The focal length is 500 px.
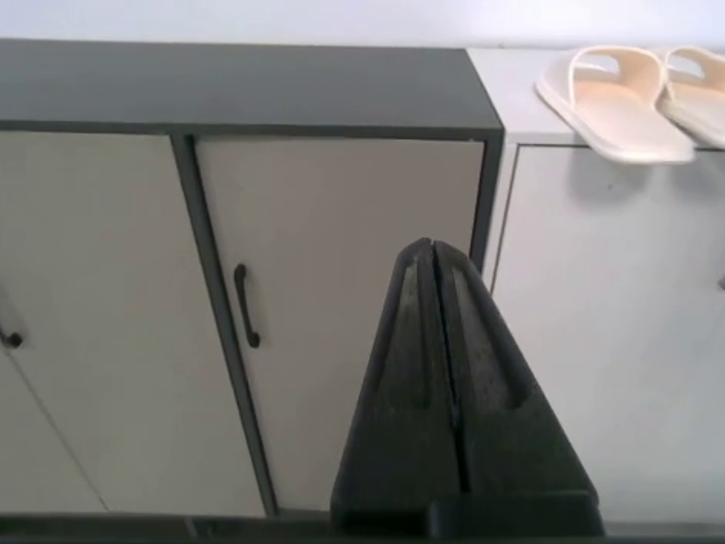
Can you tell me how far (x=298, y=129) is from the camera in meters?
0.339

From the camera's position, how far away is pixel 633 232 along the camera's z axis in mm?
368

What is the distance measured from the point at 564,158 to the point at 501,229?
6.7cm

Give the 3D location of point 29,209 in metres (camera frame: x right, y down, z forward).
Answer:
(-0.246, -0.047, 0.387)

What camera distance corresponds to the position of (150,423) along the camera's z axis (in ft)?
1.781

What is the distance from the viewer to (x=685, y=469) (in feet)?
1.897

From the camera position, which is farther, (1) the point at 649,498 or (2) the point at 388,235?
(1) the point at 649,498

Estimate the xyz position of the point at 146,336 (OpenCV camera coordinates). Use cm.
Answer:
(-19.3, 5.8, 46.2)

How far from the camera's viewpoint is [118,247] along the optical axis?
15.87 inches

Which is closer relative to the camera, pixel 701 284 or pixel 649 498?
pixel 701 284

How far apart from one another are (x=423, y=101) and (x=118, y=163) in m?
0.221

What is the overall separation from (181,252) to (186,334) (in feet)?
0.304

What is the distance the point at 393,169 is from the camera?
1.151ft

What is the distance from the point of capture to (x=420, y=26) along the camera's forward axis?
0.509 meters

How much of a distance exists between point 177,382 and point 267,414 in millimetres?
96

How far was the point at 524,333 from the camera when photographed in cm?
43.7

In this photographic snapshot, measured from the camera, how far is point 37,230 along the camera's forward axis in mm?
398

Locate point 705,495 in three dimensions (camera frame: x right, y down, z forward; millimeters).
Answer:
(443, 289, 615)

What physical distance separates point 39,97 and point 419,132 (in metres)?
0.284

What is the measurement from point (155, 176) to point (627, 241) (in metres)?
0.351
